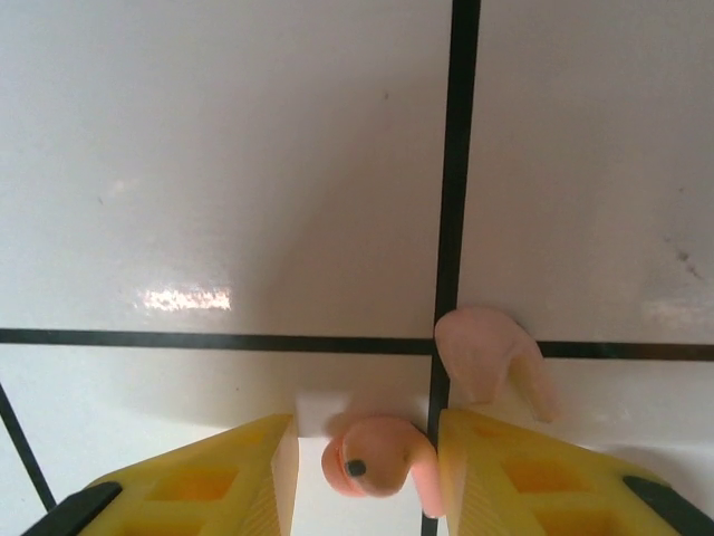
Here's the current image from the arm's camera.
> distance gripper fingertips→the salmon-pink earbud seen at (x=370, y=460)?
0.3 in
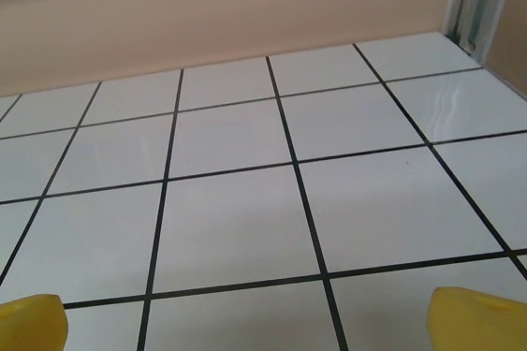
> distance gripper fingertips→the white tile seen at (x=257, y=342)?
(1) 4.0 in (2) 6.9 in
(1) 4.0 in
